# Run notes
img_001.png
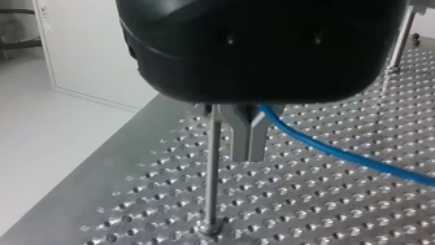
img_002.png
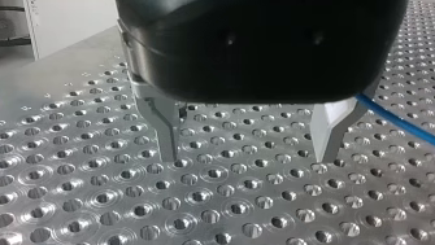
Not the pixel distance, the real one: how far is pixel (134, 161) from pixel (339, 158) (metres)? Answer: 0.115m
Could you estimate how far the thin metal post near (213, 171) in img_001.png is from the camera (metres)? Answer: 0.264m
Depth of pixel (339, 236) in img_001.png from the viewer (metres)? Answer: 0.298m
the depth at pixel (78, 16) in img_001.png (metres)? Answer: 1.540m
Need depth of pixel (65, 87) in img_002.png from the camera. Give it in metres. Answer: 0.280m
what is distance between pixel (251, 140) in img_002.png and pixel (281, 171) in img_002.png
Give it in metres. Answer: 0.032m
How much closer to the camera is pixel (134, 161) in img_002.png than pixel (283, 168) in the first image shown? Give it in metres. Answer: 0.146m
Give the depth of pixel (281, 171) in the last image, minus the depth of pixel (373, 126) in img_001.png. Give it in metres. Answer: -0.211m
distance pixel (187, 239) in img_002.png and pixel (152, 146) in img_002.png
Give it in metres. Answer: 0.071m
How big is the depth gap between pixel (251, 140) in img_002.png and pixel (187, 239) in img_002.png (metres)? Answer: 0.069m
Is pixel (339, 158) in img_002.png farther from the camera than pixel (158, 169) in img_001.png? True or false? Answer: false
